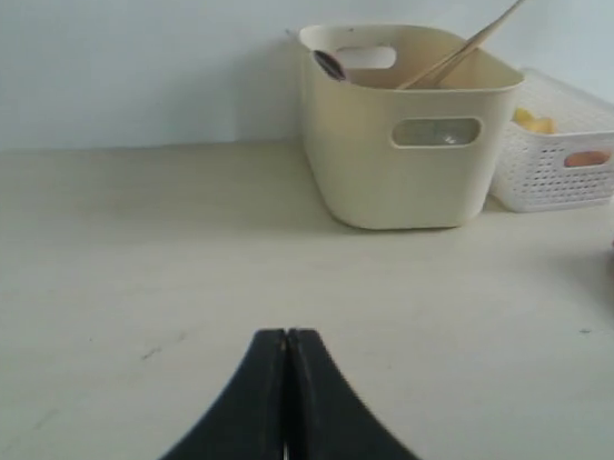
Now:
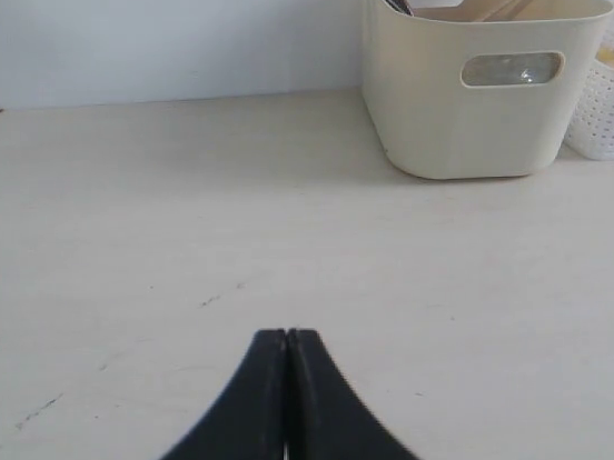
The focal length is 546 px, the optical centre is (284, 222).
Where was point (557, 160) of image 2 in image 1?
[483, 212]
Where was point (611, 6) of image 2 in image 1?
[522, 77]
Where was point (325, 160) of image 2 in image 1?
[267, 210]
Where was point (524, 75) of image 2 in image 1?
[447, 137]
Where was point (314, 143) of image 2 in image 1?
[257, 194]
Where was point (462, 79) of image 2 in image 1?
[392, 140]
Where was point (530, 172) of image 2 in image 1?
[459, 224]
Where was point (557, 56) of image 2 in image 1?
[476, 121]
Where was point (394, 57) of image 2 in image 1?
[330, 117]
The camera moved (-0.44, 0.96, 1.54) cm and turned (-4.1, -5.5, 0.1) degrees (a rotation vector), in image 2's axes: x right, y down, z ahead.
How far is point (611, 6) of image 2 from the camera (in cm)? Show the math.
Match in image 1: (522, 77)
Lens distortion: small
Corrected for the turn = (522, 77) rotated by (4.1, 5.5, -0.1) degrees = (593, 25)
Parallax in y = 25 - 6 = 19 px
Pixels from centre = 25 - 222 = -197 px
Depth = (focal length · move down - pixels from centre · move ahead) / parallax = (546 · 0.96 - (-197) · 1.54) / 19 = (524.16 - (-303.38)) / 19 = 827.54 / 19 = 43.6 cm
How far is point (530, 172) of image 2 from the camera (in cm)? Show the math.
Match in image 1: (459, 224)
Lens distortion: small
Corrected for the turn = (459, 224) rotated by (4.1, 5.5, -0.1) degrees = (519, 184)
Parallax in y = 184 - 172 = 12 px
Pixels from centre = 184 - 222 = -38 px
Depth = (focal length · move down - pixels from centre · move ahead) / parallax = (546 · 0.96 - (-38) · 1.54) / 12 = (524.16 - (-58.52)) / 12 = 582.68 / 12 = 48.6 cm
